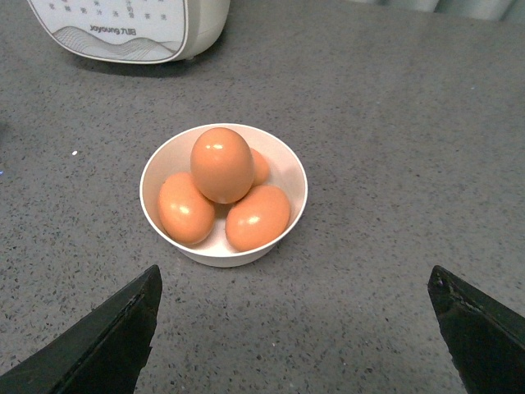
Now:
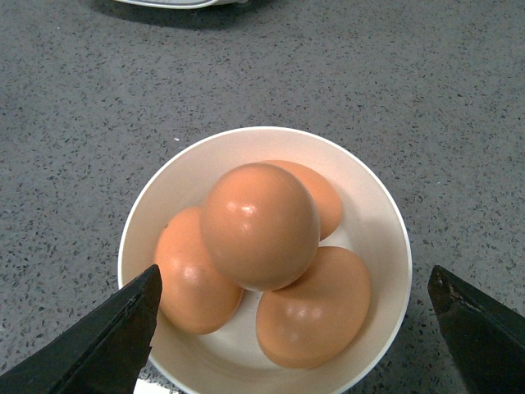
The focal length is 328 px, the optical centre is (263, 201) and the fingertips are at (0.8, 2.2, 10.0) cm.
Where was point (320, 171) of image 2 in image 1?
[254, 148]
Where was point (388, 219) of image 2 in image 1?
[295, 167]
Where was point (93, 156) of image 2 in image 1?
[96, 161]
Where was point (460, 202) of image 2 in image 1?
[342, 166]
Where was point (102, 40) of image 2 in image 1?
[89, 87]
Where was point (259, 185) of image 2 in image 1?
[222, 136]
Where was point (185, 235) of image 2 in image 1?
[178, 183]
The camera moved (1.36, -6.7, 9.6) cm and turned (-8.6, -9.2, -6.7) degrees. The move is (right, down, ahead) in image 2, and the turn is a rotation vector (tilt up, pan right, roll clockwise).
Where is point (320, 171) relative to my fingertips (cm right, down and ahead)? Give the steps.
In image 1: (254, 148)
Lens distortion: small
With the camera's turn undone = (254, 148) rotated by (8.6, 9.2, 6.7) degrees = (317, 97)
Parallax in y = 97 - 171 = -74 px
Pixels from centre = 97 - 201 = -104 px
Depth = (focal length · move down - pixels from centre · move ahead) / parallax = (328 · (-6.7) - (-104) · 9.6) / (-74) = (-2197.6 - (-998.4)) / (-74) = -1199.2 / (-74) = 16.2 cm
Right of the camera = (x - centre x) · depth / focal length = (320 - 263) · 16.2 / 328 = 2.8 cm
Down from the camera = (y - centre y) · depth / focal length = (171 - 201) · 16.2 / 328 = -1.5 cm
Offset = (right, down, depth) - fingertips = (2.8, -1.5, 16.2) - (0.8, 2.2, 10.0) = (2.0, -3.7, 6.2) cm
Between the fingers? no
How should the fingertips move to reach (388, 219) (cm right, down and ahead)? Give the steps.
In image 1: (295, 167)
Lens distortion: small
With the camera's turn undone = (295, 167) rotated by (8.6, 9.2, 6.7) degrees = (358, 122)
Parallax in y = 122 - 219 = -97 px
Pixels from centre = 122 - 201 = -79 px
Depth = (focal length · move down - pixels from centre · move ahead) / parallax = (328 · (-6.7) - (-79) · 9.6) / (-97) = (-2197.6 - (-758.4)) / (-97) = -1439.2 / (-97) = 14.8 cm
Right of the camera = (x - centre x) · depth / focal length = (388 - 263) · 14.8 / 328 = 5.6 cm
Down from the camera = (y - centre y) · depth / focal length = (219 - 201) · 14.8 / 328 = 0.8 cm
Offset = (right, down, depth) - fingertips = (5.6, 0.8, 14.8) - (0.8, 2.2, 10.0) = (4.8, -1.4, 4.8) cm
Between the fingers? no
